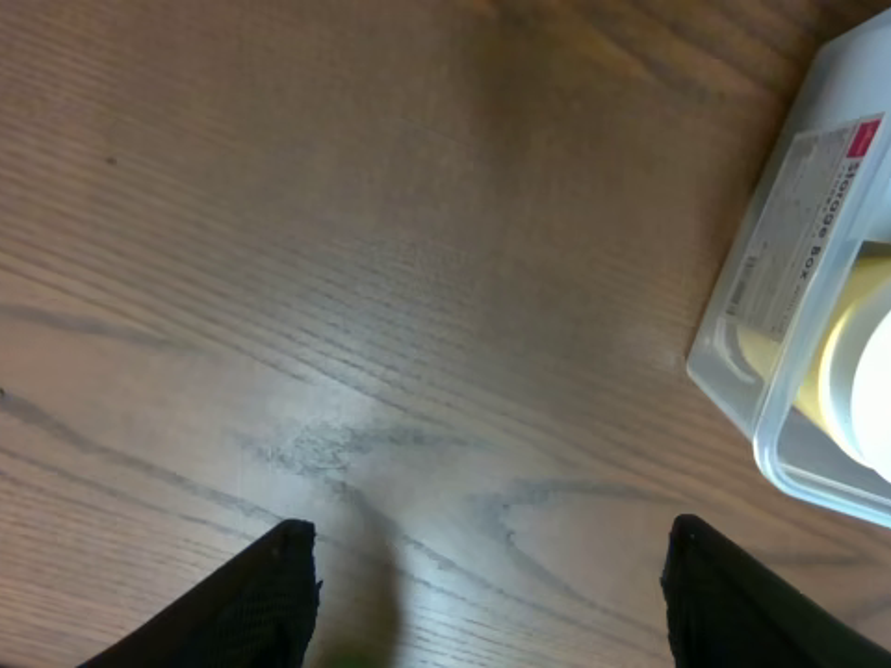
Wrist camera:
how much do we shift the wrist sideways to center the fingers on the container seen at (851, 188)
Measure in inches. 4.7 inches to the right
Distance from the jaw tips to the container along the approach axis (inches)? about 4.8 inches
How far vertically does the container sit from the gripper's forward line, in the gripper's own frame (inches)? 1.2 inches up
